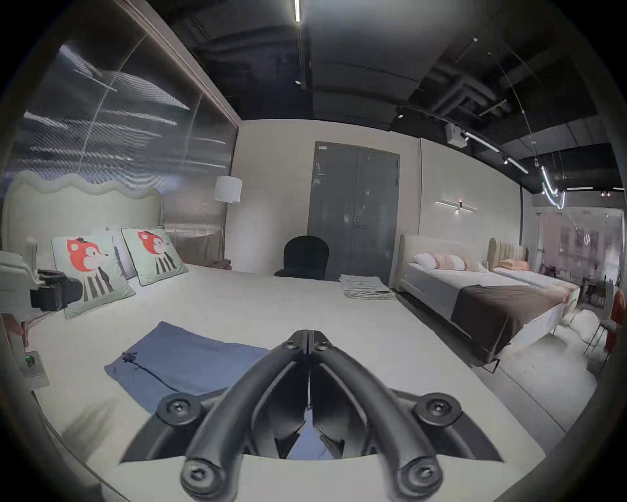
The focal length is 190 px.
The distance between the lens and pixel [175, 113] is 118cm.
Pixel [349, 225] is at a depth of 283cm.
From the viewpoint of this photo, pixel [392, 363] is 46cm away.
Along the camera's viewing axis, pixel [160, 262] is 90cm out.
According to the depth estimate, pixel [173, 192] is 151cm from the camera.
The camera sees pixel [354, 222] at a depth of 283cm.
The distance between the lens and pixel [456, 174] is 266cm.
